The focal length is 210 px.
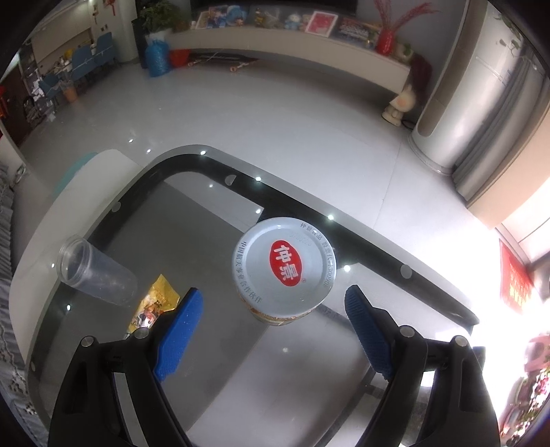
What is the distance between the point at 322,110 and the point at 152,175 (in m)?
1.220

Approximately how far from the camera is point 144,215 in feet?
0.984

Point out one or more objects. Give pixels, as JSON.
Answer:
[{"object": "white tower appliance", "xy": [457, 103]}, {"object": "glass table", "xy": [213, 220]}]

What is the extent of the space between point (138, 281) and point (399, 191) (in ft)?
3.493

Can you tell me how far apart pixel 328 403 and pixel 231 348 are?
1.725 ft

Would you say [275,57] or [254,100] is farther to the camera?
[275,57]

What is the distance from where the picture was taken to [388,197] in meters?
0.867

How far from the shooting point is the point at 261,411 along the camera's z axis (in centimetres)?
47.7

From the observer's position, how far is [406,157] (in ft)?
3.349

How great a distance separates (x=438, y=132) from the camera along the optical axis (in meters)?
0.829

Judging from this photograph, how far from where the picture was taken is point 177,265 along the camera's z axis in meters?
0.267

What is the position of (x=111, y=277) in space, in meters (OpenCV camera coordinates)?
(-0.165, 0.045, 0.165)

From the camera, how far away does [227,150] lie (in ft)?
3.178

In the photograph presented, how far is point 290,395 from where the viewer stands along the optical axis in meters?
0.506

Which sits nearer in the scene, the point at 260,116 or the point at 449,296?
the point at 449,296

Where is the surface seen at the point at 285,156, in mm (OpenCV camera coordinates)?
(53, -365, 952)

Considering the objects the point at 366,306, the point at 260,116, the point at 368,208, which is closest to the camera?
the point at 366,306

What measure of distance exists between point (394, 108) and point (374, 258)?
1416 millimetres
